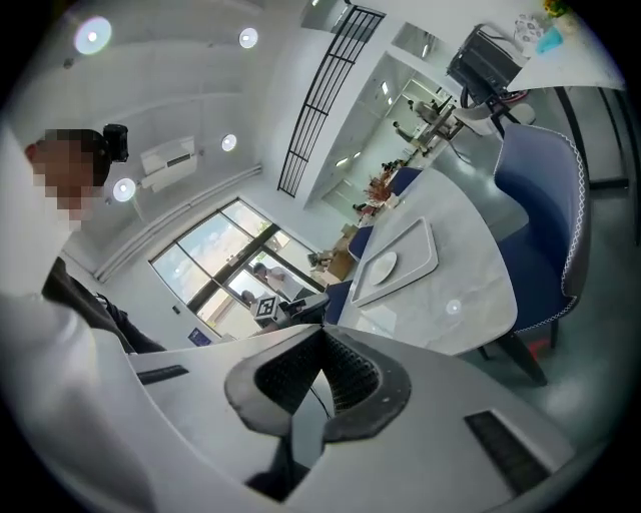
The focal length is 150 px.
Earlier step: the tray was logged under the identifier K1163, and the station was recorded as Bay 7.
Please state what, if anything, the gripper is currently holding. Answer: The gripper is not holding anything.
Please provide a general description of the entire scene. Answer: The photo shows a bright indoor space with white walls, ceiling lights and large windows, viewed at a tilt through a wide-angle lens. A pale table bearing a tray stands among blue chairs, and the jaws of a gripper are visible in the foreground. A person with a blurred face is at the left, and other people can be seen in the background.
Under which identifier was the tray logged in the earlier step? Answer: The tray was logged under the identifier K1163.
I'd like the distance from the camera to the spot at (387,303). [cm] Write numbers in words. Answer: forty-four centimetres
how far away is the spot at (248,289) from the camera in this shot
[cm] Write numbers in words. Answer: three hundred forty-nine centimetres
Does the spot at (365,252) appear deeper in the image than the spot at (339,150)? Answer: no
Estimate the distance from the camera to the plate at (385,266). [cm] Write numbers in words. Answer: fifty-seven centimetres
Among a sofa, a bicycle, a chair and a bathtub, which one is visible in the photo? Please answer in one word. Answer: Chair.
